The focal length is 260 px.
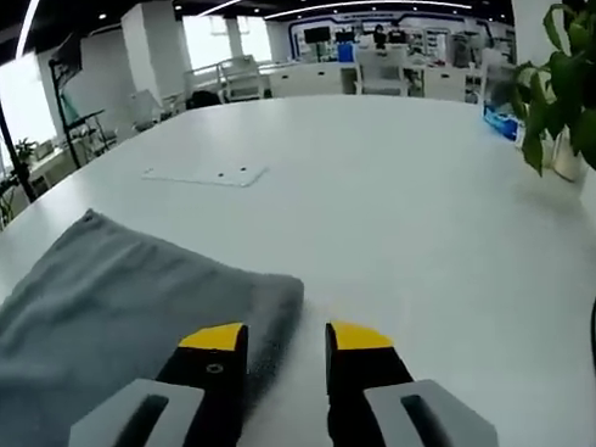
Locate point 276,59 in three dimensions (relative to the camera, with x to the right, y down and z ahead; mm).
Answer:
(-463, -4074, 5475)

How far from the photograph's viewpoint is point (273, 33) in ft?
17.15

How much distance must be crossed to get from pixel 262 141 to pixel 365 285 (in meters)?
0.36

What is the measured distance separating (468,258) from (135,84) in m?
5.06

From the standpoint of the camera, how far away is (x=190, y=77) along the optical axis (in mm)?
2539

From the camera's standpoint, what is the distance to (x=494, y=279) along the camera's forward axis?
15.6 centimetres

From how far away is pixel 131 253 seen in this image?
23.2cm

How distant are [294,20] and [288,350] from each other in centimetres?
755.7

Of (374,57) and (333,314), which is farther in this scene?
(374,57)

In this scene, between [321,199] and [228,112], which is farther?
[228,112]

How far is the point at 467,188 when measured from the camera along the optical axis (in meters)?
0.26

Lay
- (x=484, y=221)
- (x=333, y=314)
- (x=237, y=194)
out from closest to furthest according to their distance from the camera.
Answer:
(x=333, y=314) → (x=484, y=221) → (x=237, y=194)

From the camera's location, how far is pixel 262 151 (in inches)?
16.33

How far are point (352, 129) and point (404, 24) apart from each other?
6934 millimetres

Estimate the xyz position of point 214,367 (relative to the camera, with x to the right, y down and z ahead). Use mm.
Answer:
(-26, 47, 71)

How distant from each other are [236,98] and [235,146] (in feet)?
8.46

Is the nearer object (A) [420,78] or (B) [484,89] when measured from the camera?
(B) [484,89]

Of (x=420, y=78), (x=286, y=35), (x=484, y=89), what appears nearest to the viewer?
(x=484, y=89)

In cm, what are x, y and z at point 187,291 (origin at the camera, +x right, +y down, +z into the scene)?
(-8.7, 5.6, 18.9)

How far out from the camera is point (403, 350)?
0.13 metres

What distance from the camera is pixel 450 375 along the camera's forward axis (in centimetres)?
11.2

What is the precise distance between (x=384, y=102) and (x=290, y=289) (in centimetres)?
63.1

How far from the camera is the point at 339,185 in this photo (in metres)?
0.29
